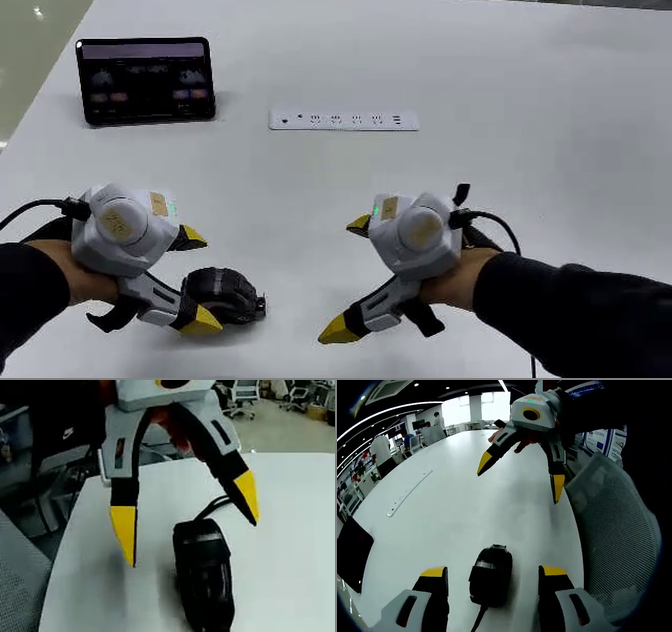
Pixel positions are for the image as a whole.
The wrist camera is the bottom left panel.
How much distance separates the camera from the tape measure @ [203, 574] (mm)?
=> 196
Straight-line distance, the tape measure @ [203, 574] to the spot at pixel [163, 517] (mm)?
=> 201
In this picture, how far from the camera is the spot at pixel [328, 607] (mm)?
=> 214
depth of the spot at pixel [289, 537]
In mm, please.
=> 318
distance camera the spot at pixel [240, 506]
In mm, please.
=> 215
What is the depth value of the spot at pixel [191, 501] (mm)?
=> 421
